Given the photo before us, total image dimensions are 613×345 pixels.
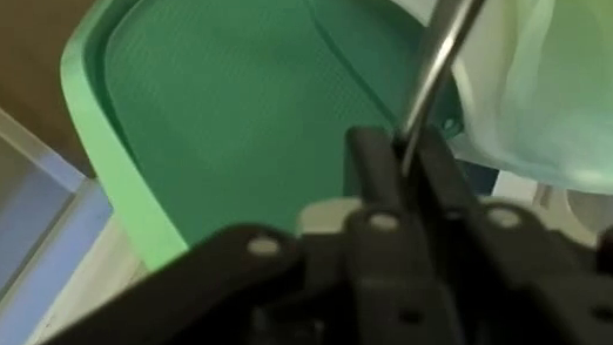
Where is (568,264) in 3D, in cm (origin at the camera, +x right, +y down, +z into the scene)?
(3.5, 1.2, 12.1)

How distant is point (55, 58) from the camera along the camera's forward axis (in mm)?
2863

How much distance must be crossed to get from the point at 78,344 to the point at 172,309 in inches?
0.49

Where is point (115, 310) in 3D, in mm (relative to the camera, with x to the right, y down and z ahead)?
(-24, 17, 108)

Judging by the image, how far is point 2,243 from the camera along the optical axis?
3.26 m

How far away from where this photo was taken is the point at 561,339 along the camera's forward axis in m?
0.10

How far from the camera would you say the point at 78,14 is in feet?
8.60

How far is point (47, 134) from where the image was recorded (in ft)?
10.92

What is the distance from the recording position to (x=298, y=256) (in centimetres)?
12.3

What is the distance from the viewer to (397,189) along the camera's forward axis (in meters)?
0.14

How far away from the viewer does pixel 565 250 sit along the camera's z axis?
0.13m

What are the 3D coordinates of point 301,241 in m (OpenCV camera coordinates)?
(-0.001, 0.010, 0.130)

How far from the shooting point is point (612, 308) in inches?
4.09
